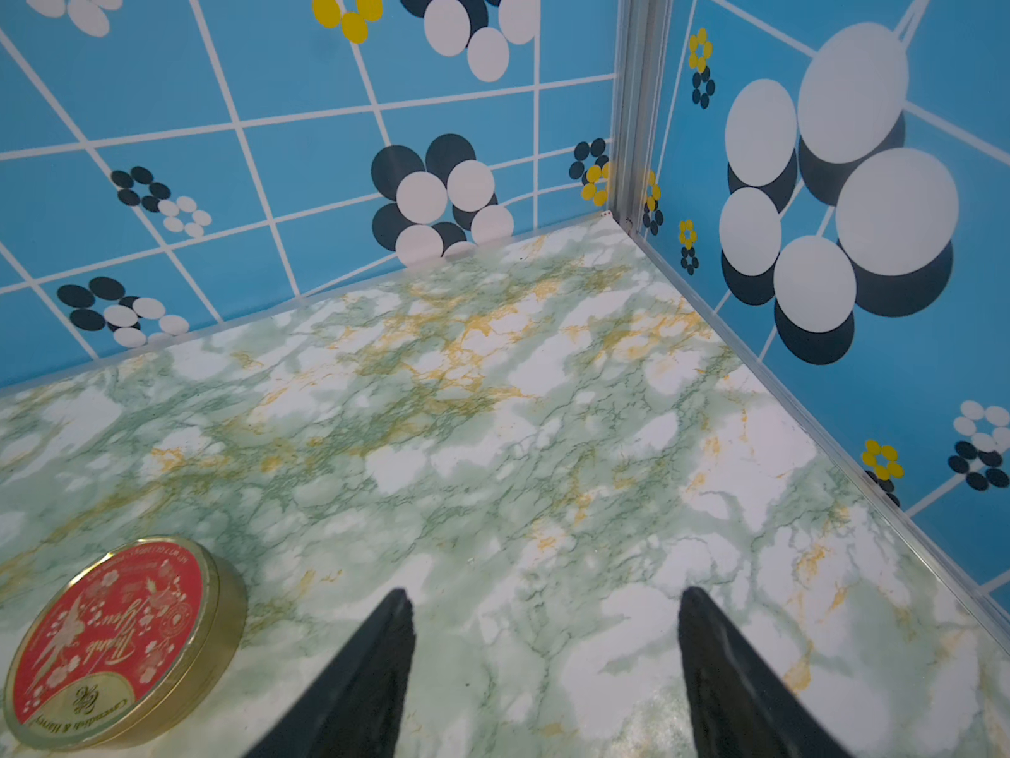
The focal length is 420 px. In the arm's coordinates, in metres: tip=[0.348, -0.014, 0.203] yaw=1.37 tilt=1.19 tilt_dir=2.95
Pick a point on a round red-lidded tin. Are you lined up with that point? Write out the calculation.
Round red-lidded tin: pixel (122, 643)
Going straight down, the gripper lands at: (546, 704)
Offset right in the picture ≈ -0.231 m
Offset up in the picture ≈ 0.025 m
Picture right, in the arm's axes = (cos(yaw), sin(yaw)) = (cos(1.37), sin(1.37)) = (0.199, 0.980)
Picture up, in the arm's axes = (-sin(yaw), cos(yaw)) = (-0.980, 0.199)
Move = offset right · picture right + offset up · picture up = -0.231 · (0.199, 0.980) + 0.025 · (-0.980, 0.199) = (-0.070, -0.221) m
New position = tip + move = (0.348, -0.014) + (-0.070, -0.221) = (0.278, -0.235) m
Distance to move = √((-0.070)² + (-0.221)²) = 0.232 m
Lined up (within 0.02 m)? 0.232 ≥ 0.02, so no
